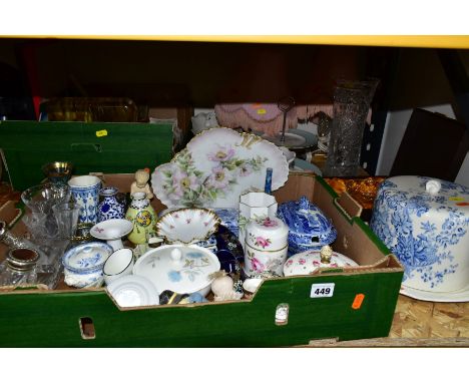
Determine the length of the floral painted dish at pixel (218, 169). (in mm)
290

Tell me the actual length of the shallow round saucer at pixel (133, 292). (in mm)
90

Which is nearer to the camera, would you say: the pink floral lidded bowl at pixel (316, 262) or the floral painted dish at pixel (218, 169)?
pink floral lidded bowl

